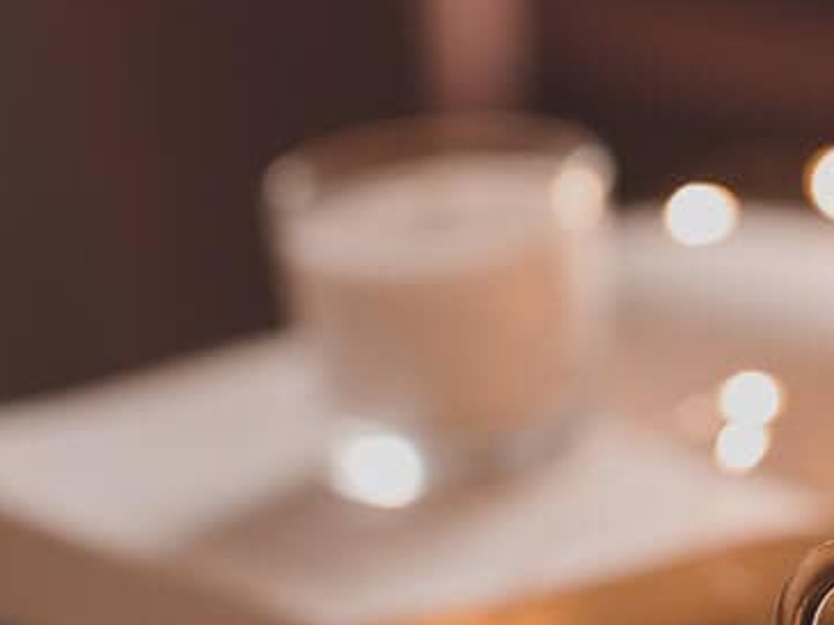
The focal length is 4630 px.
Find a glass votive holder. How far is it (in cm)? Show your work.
Pixel: (447, 291)
Opposite edges: (434, 488), (457, 113)
Size in the image = sqrt((457 - 434)**2 + (488 - 113)**2) = 376 px
Physical size ~ 6.8 cm
Depth = focal length * physical size / size in the image = 4630 * 6.8 / 376 = 83.7 cm
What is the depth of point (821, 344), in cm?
83.6
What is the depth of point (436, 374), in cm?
82.0
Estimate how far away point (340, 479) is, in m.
0.815
